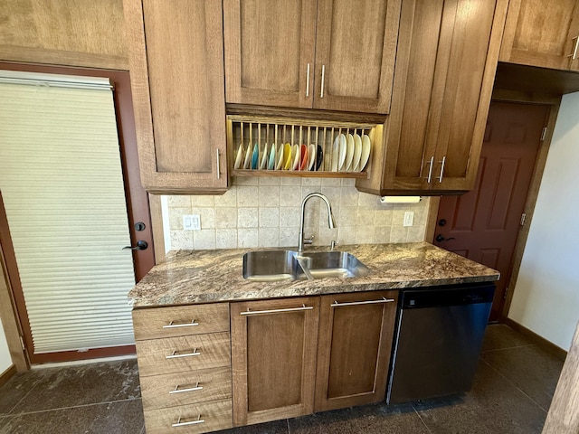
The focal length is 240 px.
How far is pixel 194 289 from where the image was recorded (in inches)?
45.7

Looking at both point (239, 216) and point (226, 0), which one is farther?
point (239, 216)

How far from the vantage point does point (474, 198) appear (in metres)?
2.15

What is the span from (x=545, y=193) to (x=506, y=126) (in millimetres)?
722

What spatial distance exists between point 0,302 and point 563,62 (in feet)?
13.1

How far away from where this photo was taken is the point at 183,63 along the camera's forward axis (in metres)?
1.17

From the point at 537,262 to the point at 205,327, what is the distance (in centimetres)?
291

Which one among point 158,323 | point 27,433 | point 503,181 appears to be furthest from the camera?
point 503,181

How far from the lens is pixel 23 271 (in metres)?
1.67

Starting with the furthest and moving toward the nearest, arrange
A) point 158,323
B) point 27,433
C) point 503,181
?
point 503,181 → point 27,433 → point 158,323

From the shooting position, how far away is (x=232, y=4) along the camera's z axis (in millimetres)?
1142

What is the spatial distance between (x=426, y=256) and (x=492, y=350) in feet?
4.36

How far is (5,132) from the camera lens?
1503 mm

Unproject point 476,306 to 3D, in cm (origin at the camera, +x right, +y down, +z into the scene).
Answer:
(113, 54, 145)

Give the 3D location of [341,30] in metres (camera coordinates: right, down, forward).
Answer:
(0.27, -0.98, 1.25)

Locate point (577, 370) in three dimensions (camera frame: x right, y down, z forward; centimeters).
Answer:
(74, 40, 62)

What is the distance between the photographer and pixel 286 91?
1.27 metres

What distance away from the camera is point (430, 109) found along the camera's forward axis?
55.7 inches

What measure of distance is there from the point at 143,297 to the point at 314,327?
0.86m

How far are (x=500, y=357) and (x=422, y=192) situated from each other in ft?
5.80

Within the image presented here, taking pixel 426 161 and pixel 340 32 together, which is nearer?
pixel 340 32

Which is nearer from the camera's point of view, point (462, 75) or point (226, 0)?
point (226, 0)

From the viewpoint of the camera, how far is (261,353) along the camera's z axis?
128cm
